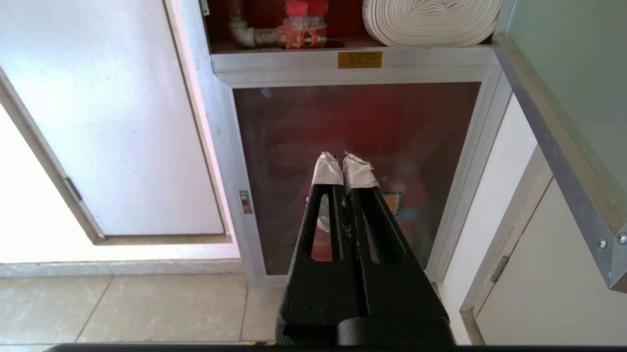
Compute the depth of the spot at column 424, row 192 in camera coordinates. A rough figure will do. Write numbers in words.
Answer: ninety centimetres
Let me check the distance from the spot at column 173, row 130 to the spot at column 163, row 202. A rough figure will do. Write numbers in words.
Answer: thirty-four centimetres
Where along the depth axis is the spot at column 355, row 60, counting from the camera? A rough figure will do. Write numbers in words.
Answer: sixty-seven centimetres
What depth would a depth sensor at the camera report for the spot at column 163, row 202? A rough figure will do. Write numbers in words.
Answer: one hundred twenty-one centimetres
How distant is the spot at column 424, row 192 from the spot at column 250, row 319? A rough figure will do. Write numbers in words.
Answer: eighty-three centimetres
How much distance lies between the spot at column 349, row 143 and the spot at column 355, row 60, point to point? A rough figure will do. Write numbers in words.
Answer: twenty-one centimetres
